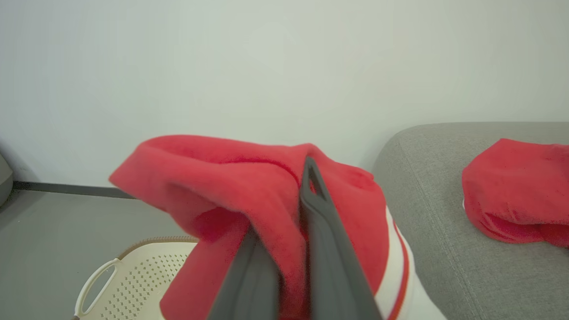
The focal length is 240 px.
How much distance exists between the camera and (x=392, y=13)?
0.417 m

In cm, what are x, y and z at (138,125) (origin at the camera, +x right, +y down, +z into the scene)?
(-39.3, -9.5, 64.1)

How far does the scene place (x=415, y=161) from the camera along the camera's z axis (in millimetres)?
382

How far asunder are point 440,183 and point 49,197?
3.991 ft

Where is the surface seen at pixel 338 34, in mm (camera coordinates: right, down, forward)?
(103, -237, 448)

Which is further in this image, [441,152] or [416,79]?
[416,79]

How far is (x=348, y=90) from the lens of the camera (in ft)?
1.659

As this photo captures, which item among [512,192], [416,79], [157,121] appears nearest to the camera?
[512,192]

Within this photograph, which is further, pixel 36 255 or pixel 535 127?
pixel 36 255

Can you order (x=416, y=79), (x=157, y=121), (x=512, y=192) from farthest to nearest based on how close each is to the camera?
(x=157, y=121) → (x=416, y=79) → (x=512, y=192)

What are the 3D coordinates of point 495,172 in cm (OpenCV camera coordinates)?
(21.9, 1.3, 24.4)

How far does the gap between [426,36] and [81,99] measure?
82.2cm

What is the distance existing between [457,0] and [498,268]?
1.375 feet

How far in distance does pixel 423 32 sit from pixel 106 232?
0.948m

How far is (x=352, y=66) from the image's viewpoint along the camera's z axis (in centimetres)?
47.7

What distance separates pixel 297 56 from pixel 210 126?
279 millimetres

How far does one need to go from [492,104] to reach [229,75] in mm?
547

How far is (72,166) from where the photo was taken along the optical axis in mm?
784

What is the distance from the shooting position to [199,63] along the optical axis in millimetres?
517

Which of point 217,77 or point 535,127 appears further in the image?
point 217,77

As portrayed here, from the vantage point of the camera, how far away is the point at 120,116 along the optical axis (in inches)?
24.87

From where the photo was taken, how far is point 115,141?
68.8 cm

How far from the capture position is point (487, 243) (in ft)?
0.777
